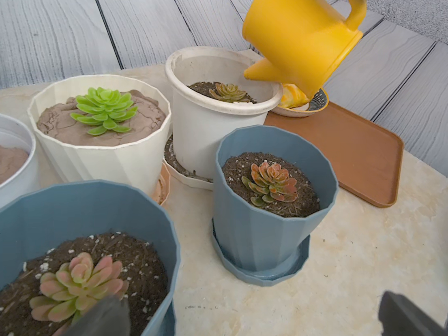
The lateral offset of the white pot located at <209, 125> from the gripper fingertips is 4.7 cm to the left.
Counting only the direction the gripper points, the white pot located at <209, 125> is ahead of the jaw tips by 26.5 cm.
Taken left-right from the claw, the yellow watering can located at <302, 34> is located 6.4 cm to the right.
To aim directly at the yellow watering can located at <302, 34>, the end effector must shift, in its own camera frame, up.
The distance from the camera to the yellow watering can located at <302, 34> is 30.4 cm.
